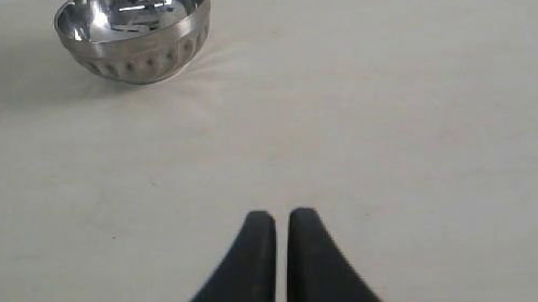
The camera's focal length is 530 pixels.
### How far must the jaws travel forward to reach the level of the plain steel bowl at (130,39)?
314 millimeters.

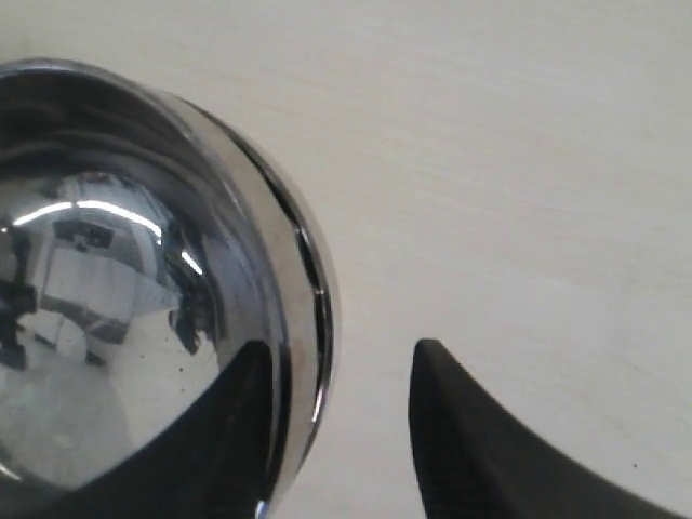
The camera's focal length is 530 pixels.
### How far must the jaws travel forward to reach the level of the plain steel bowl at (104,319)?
40 millimeters.

